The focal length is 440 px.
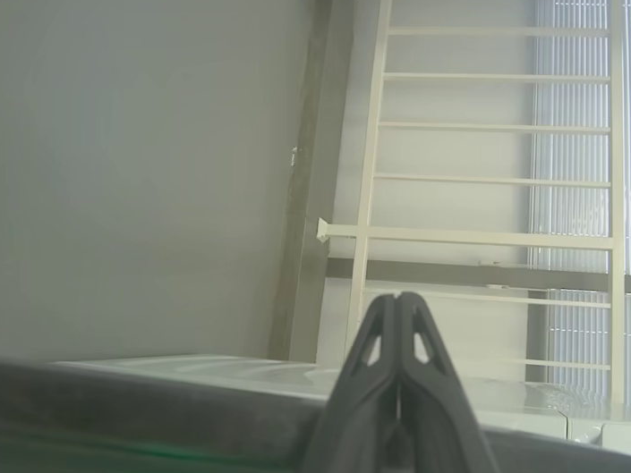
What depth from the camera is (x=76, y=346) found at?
2.066 feet

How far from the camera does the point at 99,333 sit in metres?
0.66

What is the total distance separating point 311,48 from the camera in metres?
1.17

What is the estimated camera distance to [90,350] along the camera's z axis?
25.52 inches

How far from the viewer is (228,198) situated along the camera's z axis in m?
0.90
